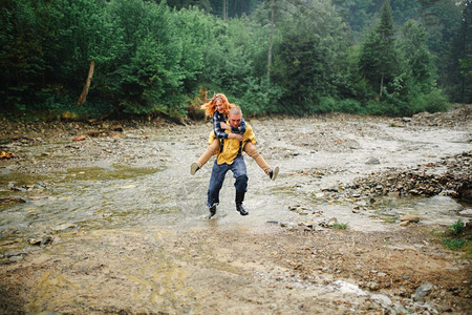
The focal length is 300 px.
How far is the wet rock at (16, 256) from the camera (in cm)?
425.4
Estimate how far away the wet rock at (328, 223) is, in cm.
579.1
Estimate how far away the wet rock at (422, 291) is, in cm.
327.0
